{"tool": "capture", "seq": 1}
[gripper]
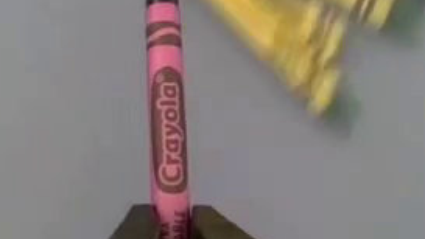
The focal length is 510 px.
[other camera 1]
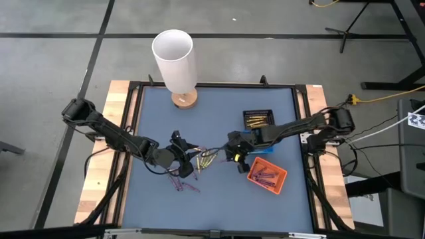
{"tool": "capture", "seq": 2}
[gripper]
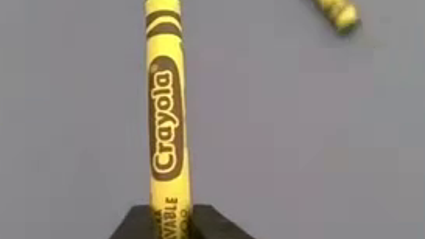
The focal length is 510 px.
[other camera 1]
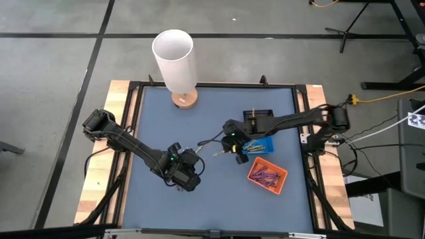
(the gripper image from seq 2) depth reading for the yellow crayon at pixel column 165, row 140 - 10.5 cm.
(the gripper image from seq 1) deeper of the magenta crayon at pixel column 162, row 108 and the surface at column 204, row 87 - The surface at column 204, row 87.
